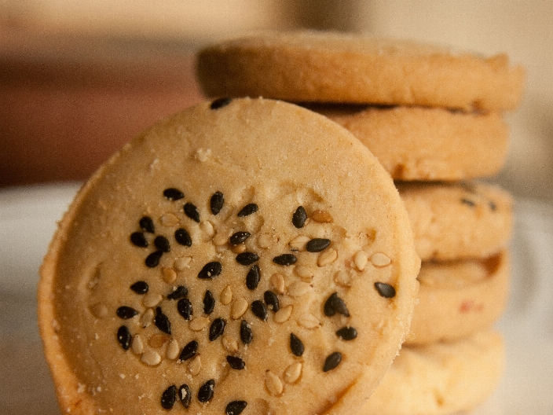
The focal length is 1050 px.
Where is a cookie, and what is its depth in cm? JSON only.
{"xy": [227, 284], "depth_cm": 15.2}
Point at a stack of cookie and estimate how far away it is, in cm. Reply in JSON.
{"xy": [430, 177], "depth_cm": 17.5}
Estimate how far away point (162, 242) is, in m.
0.153
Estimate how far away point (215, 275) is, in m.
0.152
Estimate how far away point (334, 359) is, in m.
0.148
